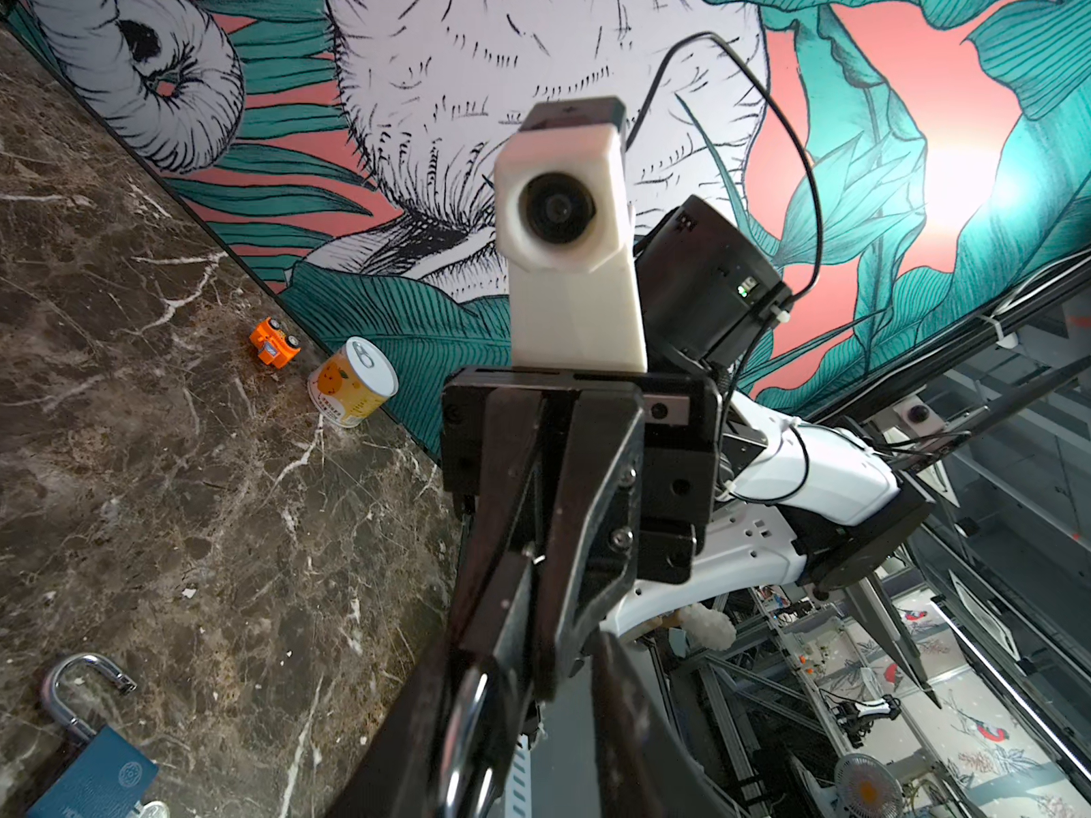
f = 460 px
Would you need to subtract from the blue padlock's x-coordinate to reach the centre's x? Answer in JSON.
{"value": "no"}

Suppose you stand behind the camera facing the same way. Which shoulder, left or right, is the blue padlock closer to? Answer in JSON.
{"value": "left"}

